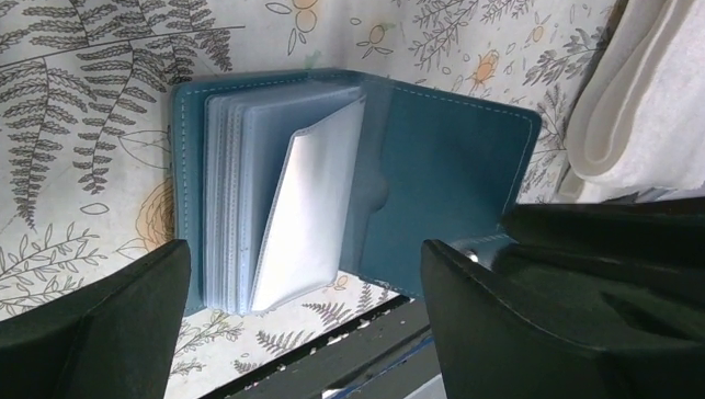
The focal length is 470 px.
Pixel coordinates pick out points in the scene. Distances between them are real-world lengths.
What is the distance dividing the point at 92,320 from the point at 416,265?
0.496 feet

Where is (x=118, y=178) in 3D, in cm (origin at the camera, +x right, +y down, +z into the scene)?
(-8.3, -0.8, 16.0)

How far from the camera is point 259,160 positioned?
165 mm

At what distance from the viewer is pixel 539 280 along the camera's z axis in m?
0.160

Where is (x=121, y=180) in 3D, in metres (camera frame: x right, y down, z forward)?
(-0.082, -0.007, 0.161)

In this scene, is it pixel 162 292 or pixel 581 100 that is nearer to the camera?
pixel 162 292

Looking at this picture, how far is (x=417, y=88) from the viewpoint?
0.191m

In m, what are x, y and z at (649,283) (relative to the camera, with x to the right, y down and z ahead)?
(0.086, 0.024, 0.144)

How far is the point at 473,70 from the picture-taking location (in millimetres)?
263

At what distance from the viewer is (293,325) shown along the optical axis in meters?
0.266

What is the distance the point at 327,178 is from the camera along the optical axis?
7.68 inches

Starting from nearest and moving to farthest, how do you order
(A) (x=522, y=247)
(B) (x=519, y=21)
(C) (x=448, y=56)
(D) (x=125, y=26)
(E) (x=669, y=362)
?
1. (E) (x=669, y=362)
2. (D) (x=125, y=26)
3. (A) (x=522, y=247)
4. (C) (x=448, y=56)
5. (B) (x=519, y=21)

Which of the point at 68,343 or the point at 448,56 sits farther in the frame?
the point at 448,56

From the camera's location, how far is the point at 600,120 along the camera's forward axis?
34.9cm

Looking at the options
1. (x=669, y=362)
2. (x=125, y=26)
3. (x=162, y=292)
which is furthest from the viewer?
(x=125, y=26)

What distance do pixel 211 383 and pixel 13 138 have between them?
162 millimetres

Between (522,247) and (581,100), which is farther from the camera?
(581,100)

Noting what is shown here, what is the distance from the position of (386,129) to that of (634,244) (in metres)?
0.098

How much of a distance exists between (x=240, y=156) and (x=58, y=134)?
0.058 metres

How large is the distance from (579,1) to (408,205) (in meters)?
0.198

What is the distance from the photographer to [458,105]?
182 millimetres

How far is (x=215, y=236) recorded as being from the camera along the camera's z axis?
182 millimetres
